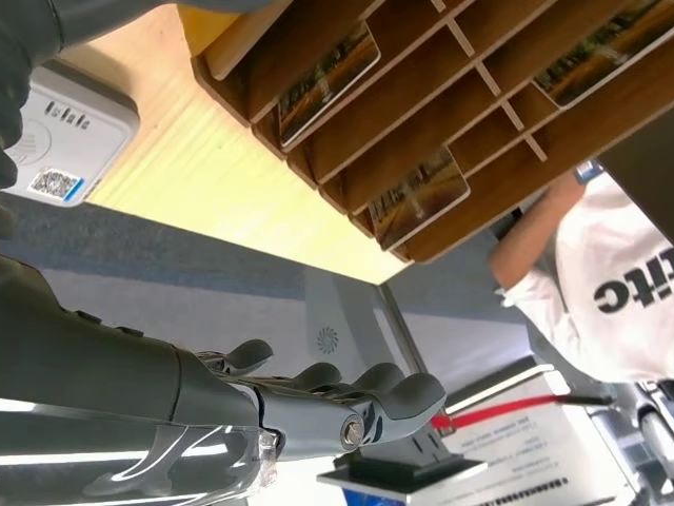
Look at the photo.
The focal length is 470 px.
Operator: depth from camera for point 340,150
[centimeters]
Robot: 24.5 centimeters
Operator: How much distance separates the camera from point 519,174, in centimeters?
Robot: 26.0 centimeters
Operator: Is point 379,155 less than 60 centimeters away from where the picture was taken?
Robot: Yes
